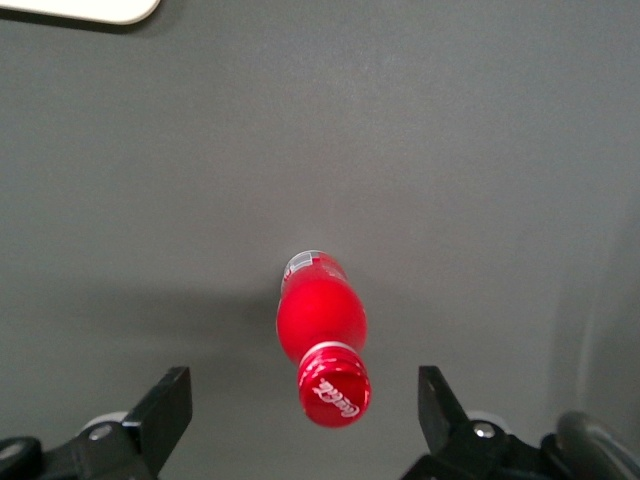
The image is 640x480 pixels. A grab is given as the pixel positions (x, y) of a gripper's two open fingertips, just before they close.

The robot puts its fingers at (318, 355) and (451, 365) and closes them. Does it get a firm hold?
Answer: No

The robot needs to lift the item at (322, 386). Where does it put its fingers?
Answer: [[271, 373], [380, 344]]

